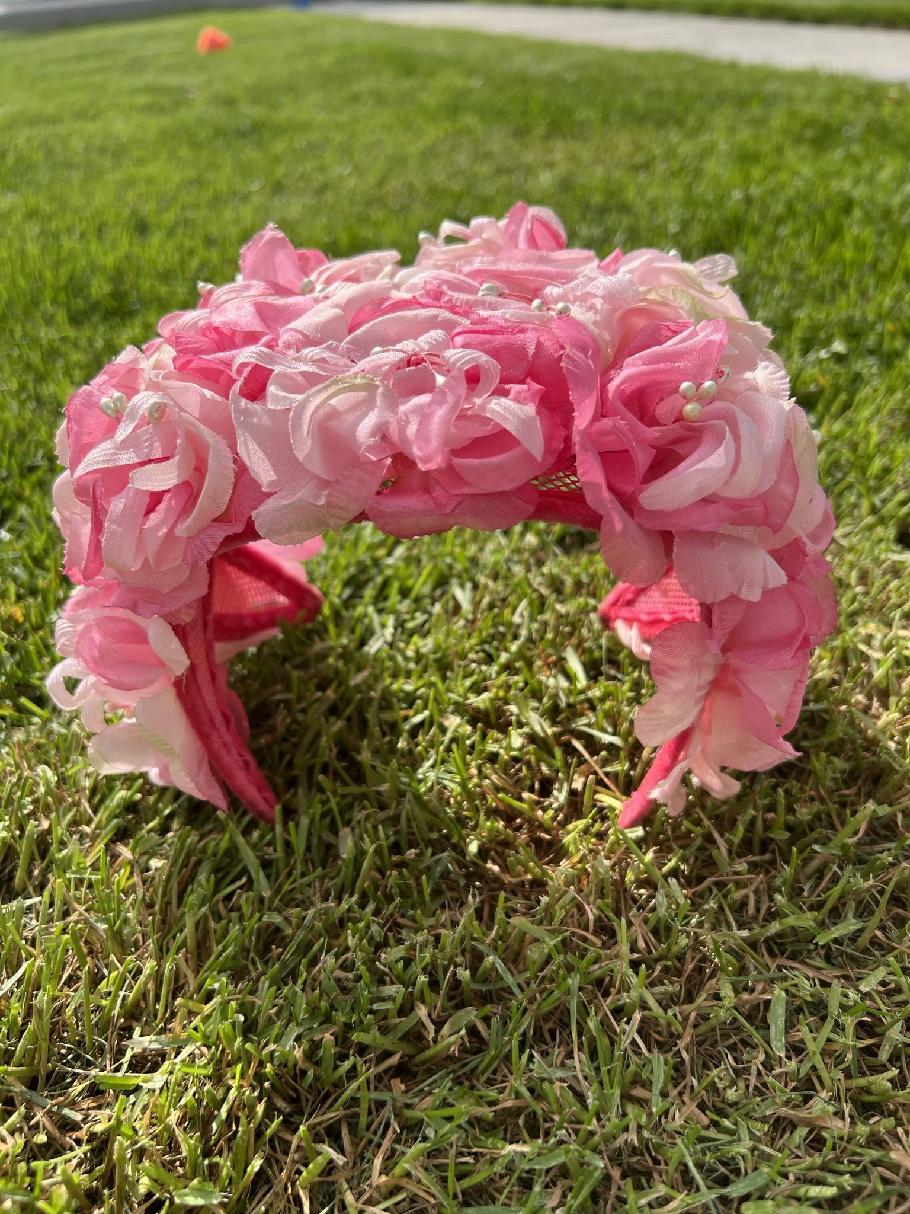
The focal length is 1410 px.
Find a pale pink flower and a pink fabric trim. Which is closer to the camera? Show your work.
Pale pink flower: pixel (149, 481), depth ≈ 32.4 cm
Pink fabric trim: pixel (218, 716), depth ≈ 37.4 cm
Compare the depths: 32.4 < 37.4
Answer: pale pink flower
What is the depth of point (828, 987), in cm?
34.6
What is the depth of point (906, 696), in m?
0.411
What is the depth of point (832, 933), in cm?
34.9
